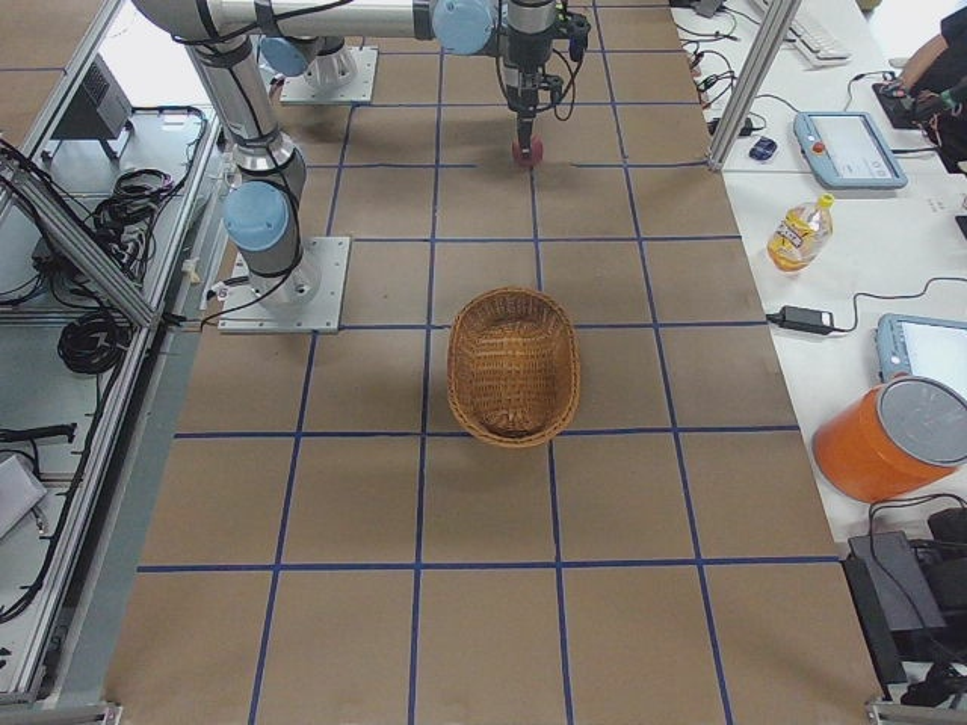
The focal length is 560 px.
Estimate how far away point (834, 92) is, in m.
1.685
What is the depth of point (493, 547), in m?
0.961
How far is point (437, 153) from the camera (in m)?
1.448
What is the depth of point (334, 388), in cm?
111.6
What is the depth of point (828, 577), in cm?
92.9
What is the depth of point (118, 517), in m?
1.793
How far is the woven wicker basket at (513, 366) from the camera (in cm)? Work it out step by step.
Opposite edges: (447, 366), (579, 366)
Real size ≈ 24.9 cm
Size in pixels = 579 - 447 = 132 px
Distance = focal length · real size / size in pixels = 560 · 24.9 / 132 = 105.6 cm
